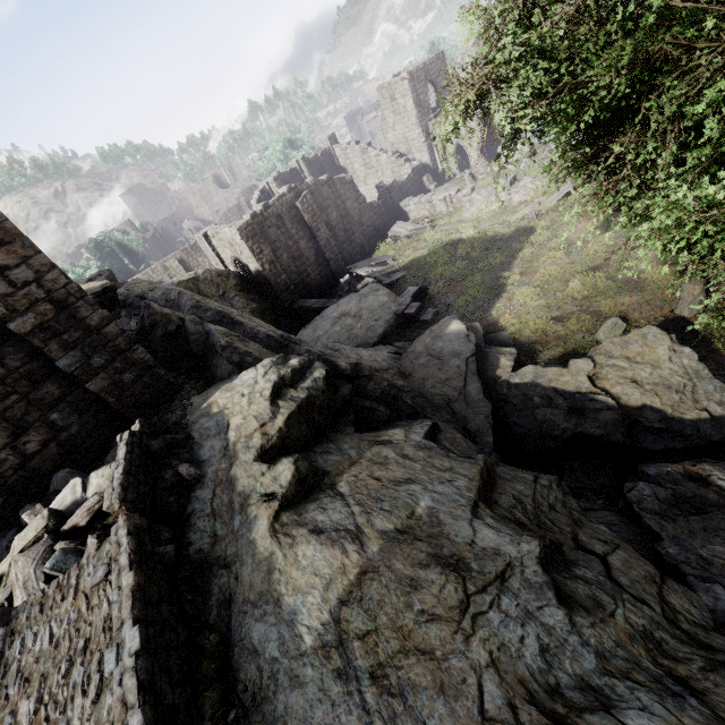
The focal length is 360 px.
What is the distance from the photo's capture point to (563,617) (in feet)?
10.9

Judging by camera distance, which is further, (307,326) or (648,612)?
(307,326)

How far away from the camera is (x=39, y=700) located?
11.8 feet

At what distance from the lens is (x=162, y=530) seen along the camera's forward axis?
17.4 ft

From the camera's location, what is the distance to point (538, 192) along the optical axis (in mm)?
22375

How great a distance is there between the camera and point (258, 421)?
6789 millimetres

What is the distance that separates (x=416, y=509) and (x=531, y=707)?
2.08 metres

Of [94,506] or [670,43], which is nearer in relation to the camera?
[670,43]

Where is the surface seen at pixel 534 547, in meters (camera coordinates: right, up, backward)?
(1.80, -1.94, -3.81)

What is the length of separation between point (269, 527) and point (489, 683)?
3.00 m

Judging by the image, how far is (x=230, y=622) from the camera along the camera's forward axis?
4312mm

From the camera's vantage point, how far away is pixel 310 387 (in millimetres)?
7777

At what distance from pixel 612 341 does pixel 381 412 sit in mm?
6161

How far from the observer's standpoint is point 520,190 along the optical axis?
2431 cm

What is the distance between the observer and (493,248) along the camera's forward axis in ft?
67.8

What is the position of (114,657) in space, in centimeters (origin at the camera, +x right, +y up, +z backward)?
(-238, -284, -349)

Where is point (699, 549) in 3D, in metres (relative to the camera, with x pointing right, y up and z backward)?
(3.99, -2.22, -4.30)

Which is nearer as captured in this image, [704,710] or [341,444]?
[704,710]

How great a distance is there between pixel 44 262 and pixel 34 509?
4458 mm

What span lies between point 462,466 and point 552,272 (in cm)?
1399

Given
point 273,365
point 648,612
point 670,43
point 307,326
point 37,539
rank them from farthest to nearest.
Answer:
point 307,326 > point 273,365 > point 37,539 > point 670,43 > point 648,612

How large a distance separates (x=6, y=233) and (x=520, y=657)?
963 cm

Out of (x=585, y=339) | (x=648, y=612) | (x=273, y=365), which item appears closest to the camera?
(x=648, y=612)
